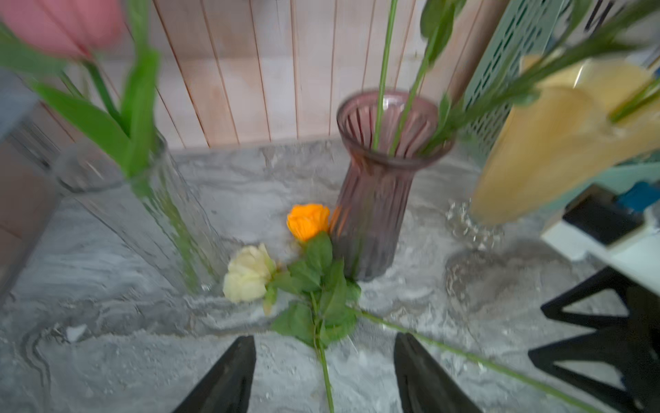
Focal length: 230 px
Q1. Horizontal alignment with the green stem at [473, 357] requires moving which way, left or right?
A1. Right.

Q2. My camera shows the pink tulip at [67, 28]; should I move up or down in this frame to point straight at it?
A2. Up.

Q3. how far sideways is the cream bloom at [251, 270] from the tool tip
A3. Left by 8.8 centimetres.

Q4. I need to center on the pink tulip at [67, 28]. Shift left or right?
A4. Left.

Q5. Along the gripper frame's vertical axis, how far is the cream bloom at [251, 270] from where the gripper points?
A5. Down by 9.6 centimetres.

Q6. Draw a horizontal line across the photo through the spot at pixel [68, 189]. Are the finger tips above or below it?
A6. Below.

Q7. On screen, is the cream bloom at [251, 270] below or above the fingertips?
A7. Above.

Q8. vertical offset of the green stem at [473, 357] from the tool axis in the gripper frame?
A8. Down by 18.3 centimetres.

